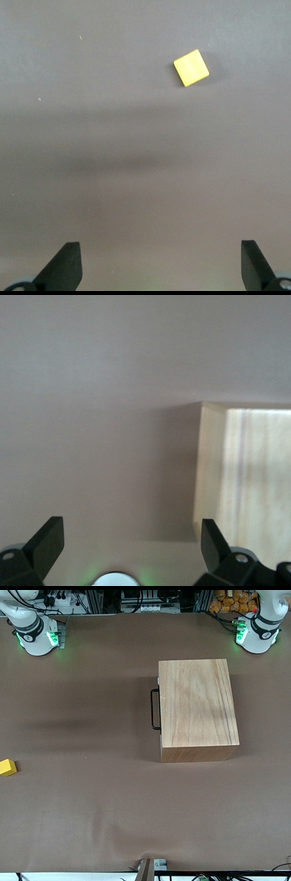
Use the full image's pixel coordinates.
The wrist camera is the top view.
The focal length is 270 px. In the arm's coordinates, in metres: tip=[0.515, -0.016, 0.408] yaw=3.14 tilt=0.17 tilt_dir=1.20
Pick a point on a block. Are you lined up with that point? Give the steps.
Block: at (192, 67)
Spot straight below the gripper: (183, 121)
Gap right in the image ≈ 0.017 m
Gap up in the image ≈ 0.107 m
Image right, in the arm's axes = (cos(yaw), sin(yaw)) = (cos(3.14), sin(3.14)) = (-1.000, 0.002)
Image up, in the arm's axes = (-sin(yaw), cos(yaw)) = (-0.002, -1.000)
Move = gap right · image right + gap up · image up = 0.017 · (-1.000, 0.002) + 0.107 · (-0.002, -1.000) = (-0.017, -0.107) m
Target = tip + move = (0.515, -0.016) + (-0.017, -0.107) = (0.498, -0.123) m
Length of the move = √((-0.017)² + (-0.107)²) = 0.108 m
Lined up (within 0.02 m)? 0.108 ≥ 0.02, so no
